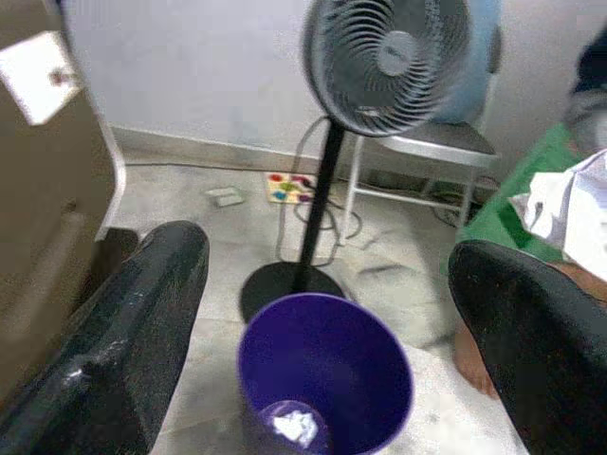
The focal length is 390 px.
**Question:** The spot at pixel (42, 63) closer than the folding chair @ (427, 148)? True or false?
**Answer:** True

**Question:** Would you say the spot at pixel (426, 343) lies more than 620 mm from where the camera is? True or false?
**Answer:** True

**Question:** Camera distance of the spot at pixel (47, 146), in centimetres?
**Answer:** Roughly 29.5 cm

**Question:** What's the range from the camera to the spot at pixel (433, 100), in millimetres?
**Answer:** Roughly 609 mm

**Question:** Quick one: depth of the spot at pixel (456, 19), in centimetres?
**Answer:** Roughly 56.3 cm

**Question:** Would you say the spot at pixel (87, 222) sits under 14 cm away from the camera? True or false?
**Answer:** False

